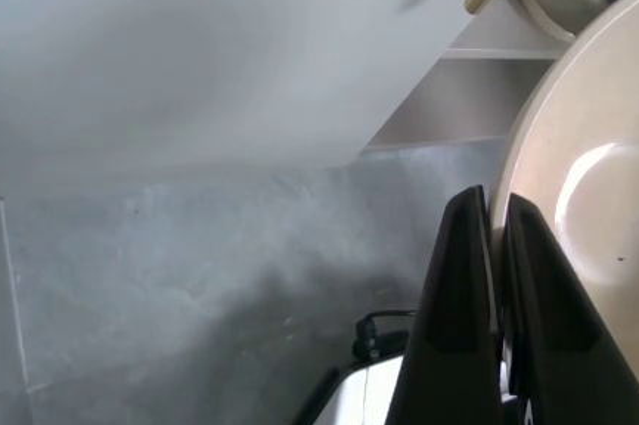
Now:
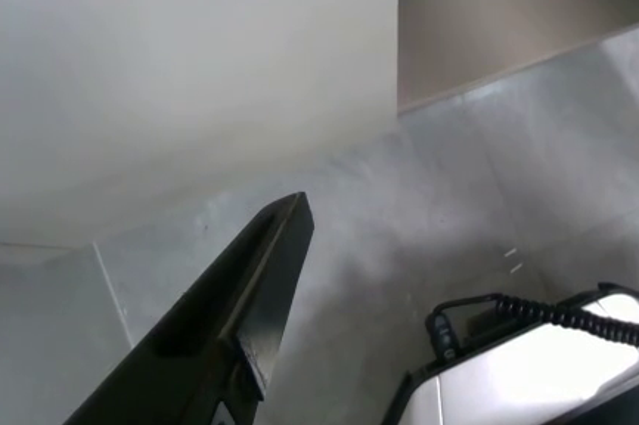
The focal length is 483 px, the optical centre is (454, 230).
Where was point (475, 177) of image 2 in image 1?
[397, 221]
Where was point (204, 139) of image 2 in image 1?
[223, 134]
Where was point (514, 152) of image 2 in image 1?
[431, 207]
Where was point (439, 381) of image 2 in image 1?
[366, 373]
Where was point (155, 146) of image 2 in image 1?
[188, 129]
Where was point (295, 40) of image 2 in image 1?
[351, 85]
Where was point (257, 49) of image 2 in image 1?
[325, 84]
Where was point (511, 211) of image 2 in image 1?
[420, 255]
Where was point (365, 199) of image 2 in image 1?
[298, 219]
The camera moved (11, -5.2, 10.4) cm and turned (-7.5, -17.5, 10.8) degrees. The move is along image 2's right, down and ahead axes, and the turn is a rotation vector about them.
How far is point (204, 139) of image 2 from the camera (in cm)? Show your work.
Same point in image 1: (223, 134)
Lens distortion: small
Corrected for the turn = (223, 134) rotated by (7.5, 17.5, -10.8) degrees = (363, 108)
Disparity in x = 363 − 204 = 159 px
Pixels from centre = 363 − 454 = -91 px
Depth = (focal length × move right − pixels from centre × move ahead) ÷ disparity = (483 × 11 − (-91) × 10.4) ÷ 159 = (5313 − (-946.4)) ÷ 159 = 6259.4 ÷ 159 = 39.4 cm
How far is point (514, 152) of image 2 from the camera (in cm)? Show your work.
Same point in image 1: (431, 207)
Lens distortion: small
Corrected for the turn = (431, 207) rotated by (7.5, 17.5, -10.8) degrees = (571, 132)
Disparity in x = 571 − 514 = 57 px
Pixels from centre = 571 − 454 = 117 px
Depth = (focal length × move right − pixels from centre × move ahead) ÷ disparity = (483 × 11 − 117 × 10.4) ÷ 57 = (5313 − 1216.8) ÷ 57 = 4096.2 ÷ 57 = 71.9 cm
